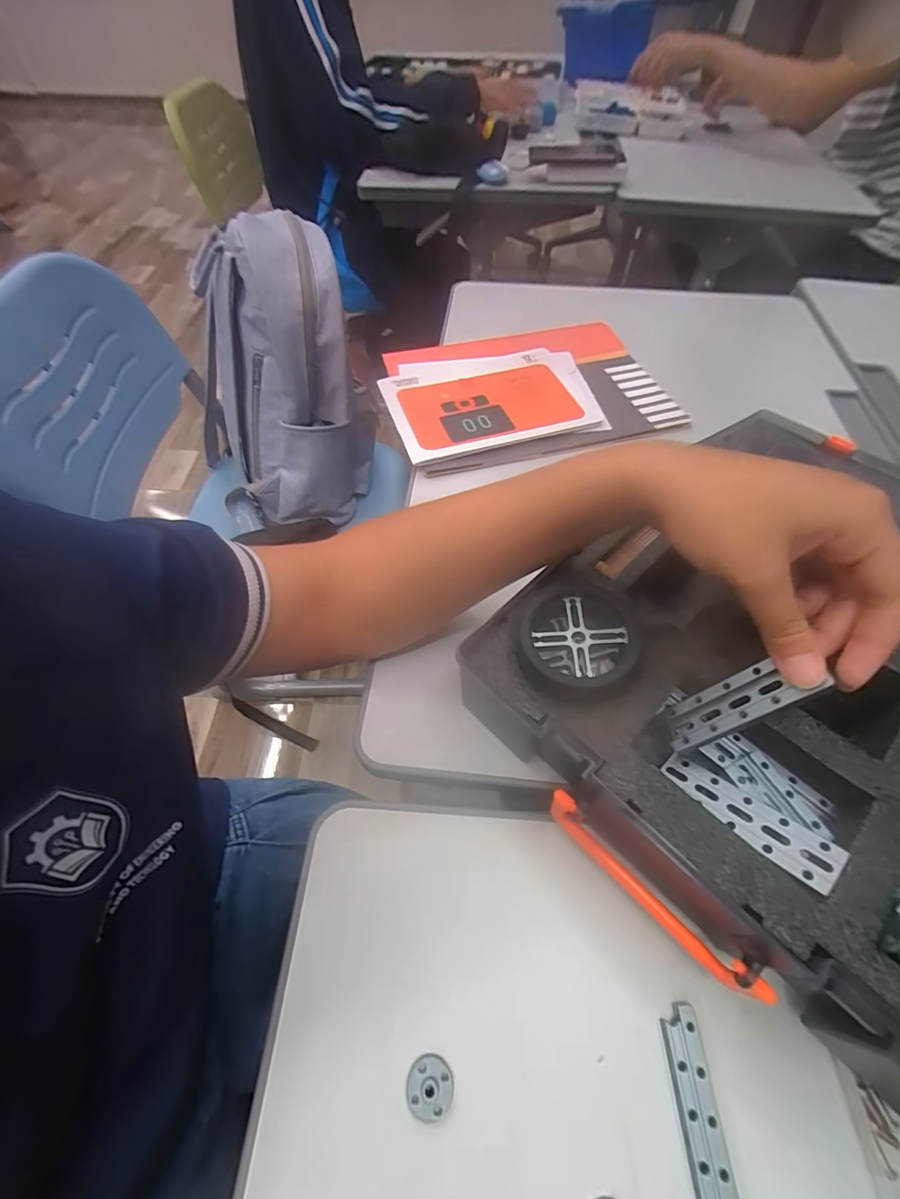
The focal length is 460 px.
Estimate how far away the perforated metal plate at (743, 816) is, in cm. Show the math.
Endpoints: (665, 764), (839, 878)
True size ≈ 10.3 cm
Apparent size = √((839 − 665)² + (878 − 764)²) = 208 px
Depth = focal length × true size / apparent size = 460 × 10.3 / 208 = 22.8 cm
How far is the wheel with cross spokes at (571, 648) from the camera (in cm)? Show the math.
Endpoints: (518, 643), (639, 643)
True size ≈ 7.0 cm
Apparent size = 639 − 518 = 121 px
Depth = focal length × true size / apparent size = 460 × 7.0 / 121 = 26.6 cm
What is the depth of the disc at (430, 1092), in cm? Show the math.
Endpoints: (430, 1052), (430, 1124)
True size ≈ 3.4 cm
Apparent size = 1124 − 1052 = 72 px
Depth = focal length × true size / apparent size = 460 × 3.4 / 72 = 21.7 cm
